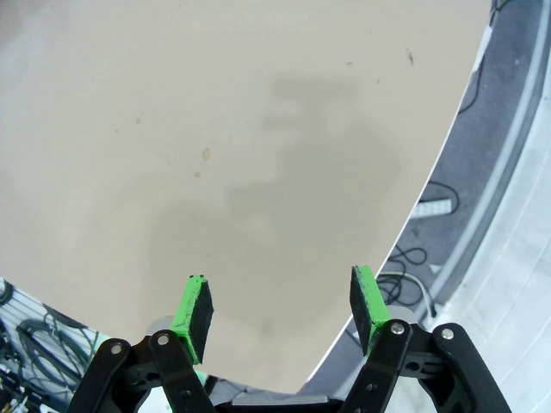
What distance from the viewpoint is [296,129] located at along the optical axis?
0.941 ft

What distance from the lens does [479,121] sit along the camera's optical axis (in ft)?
3.674

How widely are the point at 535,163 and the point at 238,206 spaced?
138.8cm

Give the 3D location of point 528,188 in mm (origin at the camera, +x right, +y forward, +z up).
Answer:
(1098, 1041, 107)

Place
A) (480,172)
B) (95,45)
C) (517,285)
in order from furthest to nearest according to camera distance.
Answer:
(480,172) > (517,285) > (95,45)

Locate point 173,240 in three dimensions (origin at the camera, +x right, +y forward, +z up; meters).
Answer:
(-0.110, 0.322, -0.030)

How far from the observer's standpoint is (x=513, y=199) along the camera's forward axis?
1116mm

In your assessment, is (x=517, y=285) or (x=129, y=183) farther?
(x=517, y=285)

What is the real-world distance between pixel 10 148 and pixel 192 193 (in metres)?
0.253

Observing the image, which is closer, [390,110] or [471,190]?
[390,110]

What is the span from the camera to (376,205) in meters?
0.314

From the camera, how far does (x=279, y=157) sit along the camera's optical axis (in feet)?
0.971

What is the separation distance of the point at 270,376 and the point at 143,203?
0.936ft

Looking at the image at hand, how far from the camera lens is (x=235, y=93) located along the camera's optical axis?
275 mm

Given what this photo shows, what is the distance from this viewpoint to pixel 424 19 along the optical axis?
0.249m

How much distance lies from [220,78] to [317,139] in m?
0.108

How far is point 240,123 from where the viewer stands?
0.932ft

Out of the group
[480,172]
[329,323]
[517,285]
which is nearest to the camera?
[329,323]

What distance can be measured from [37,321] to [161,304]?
45.6 cm

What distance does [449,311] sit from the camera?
130.8 centimetres

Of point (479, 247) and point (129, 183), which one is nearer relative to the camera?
point (129, 183)

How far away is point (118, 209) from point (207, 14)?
221mm

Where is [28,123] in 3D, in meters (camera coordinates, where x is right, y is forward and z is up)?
(-0.289, 0.272, 0.104)
